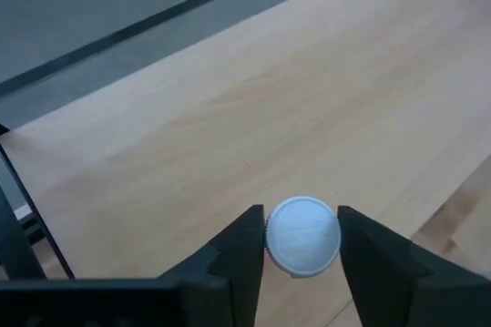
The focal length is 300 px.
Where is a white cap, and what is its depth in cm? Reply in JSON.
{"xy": [303, 230], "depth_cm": 10.2}
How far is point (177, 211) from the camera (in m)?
0.17
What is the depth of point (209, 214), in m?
0.17
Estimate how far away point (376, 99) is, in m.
0.21
